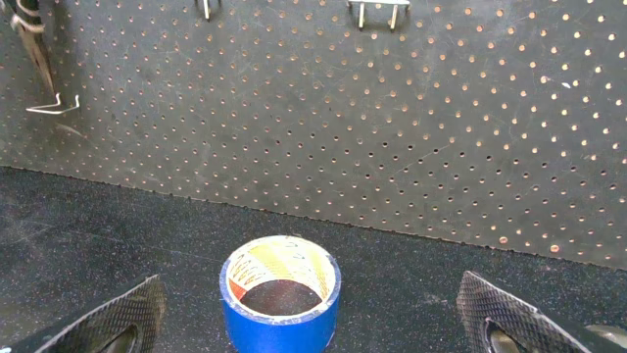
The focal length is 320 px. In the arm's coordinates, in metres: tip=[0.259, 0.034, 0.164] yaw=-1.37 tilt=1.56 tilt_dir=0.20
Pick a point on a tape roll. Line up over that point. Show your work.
Tape roll: pixel (281, 288)
Going straight down, the gripper lands: below the image
Gap right in the image ≈ -0.021 m
Gap up in the image ≈ 0.136 m
Image right, in the arm's axes = (cos(yaw), sin(yaw)) = (cos(-1.37), sin(-1.37)) = (0.199, -0.980)
Image up, in the arm's axes = (-sin(yaw), cos(yaw)) = (0.980, 0.199)
Move = gap right × image right + gap up × image up = -0.021 × (0.199, -0.980) + 0.136 × (0.980, 0.199) = (0.129, 0.048) m
New position = tip + move = (0.259, 0.034) + (0.129, 0.048) = (0.388, 0.082) m
Length of the move = √(0.129² + 0.048²) = 0.138 m
Already lined up (within 0.02 m)? 0.138 ≥ 0.02, so no
